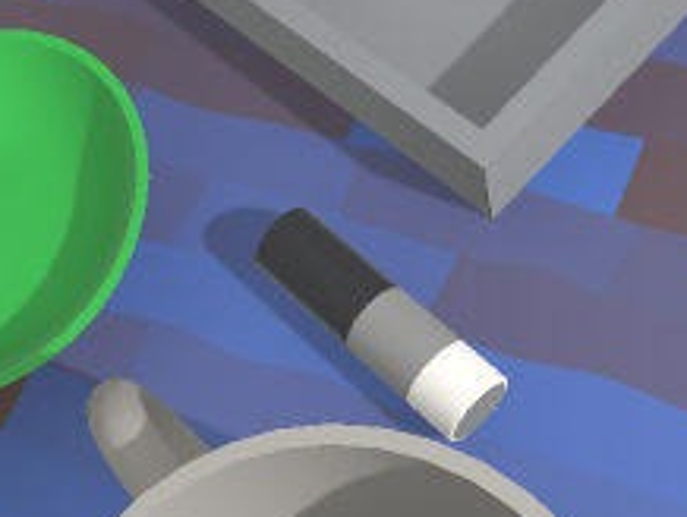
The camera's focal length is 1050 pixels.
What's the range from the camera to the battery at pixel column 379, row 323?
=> Somewhere near 23 centimeters.
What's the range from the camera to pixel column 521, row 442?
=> Somewhere near 23 centimeters.
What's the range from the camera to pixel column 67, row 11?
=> Somewhere near 31 centimeters.
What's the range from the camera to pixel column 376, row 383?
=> Somewhere near 25 centimeters.
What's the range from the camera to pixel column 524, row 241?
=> Somewhere near 25 centimeters.
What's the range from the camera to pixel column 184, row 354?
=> Somewhere near 26 centimeters.
